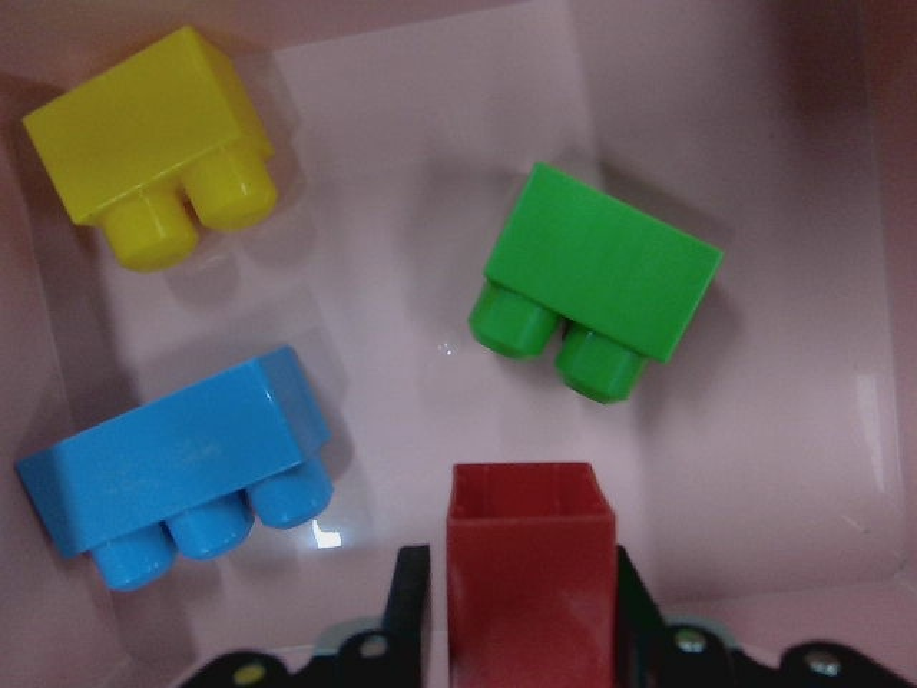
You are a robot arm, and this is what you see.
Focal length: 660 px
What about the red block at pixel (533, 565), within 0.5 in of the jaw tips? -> No
